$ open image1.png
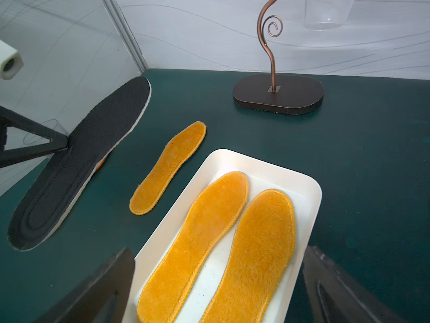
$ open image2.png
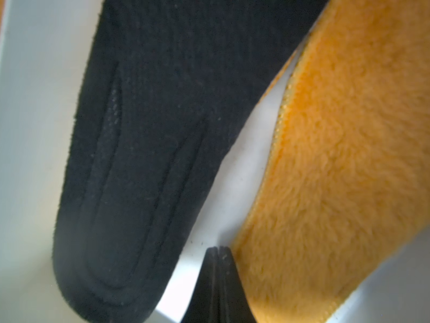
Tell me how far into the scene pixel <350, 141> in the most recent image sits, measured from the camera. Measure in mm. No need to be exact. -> 76
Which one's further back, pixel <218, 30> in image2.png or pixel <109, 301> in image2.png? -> pixel <109, 301> in image2.png
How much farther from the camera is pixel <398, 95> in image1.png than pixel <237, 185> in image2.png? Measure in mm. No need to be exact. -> 294
